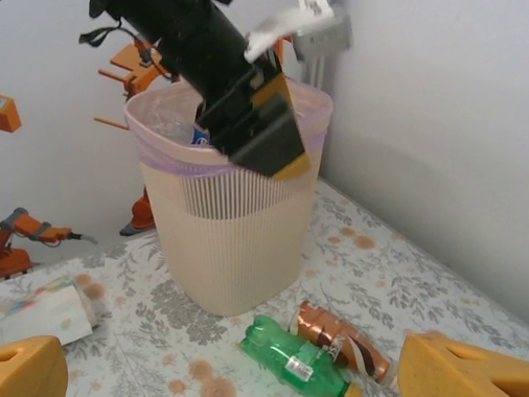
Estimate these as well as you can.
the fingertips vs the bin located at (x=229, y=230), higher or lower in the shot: lower
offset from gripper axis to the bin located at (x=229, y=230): left 0.1 cm; down 19.3 cm
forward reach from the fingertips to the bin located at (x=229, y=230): 39.8 cm
